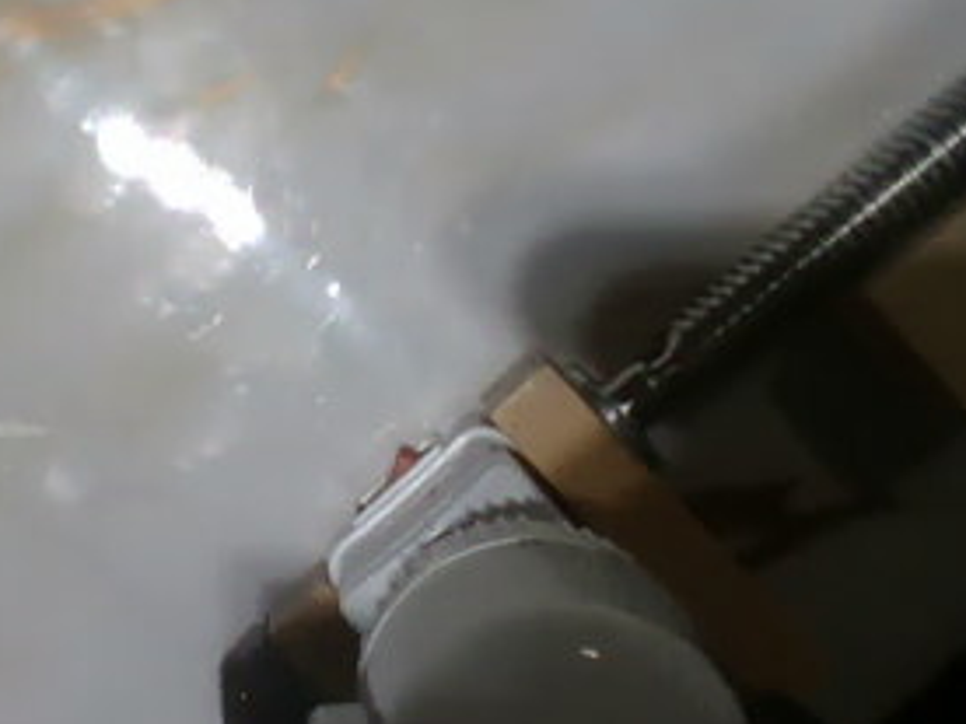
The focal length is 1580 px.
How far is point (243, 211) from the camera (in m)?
0.302
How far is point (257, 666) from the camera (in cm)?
28.1
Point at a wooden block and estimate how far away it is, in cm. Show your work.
Position in the image: (624, 505)
Edge pixels: (514, 388), (803, 693)
Apparent size = √((803 - 514)² + (693 - 388)²) = 420 px
True size ≈ 7.5 cm
Distance = focal length · true size / apparent size = 1580 · 7.5 / 420 = 28.2 cm
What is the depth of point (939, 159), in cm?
27.4
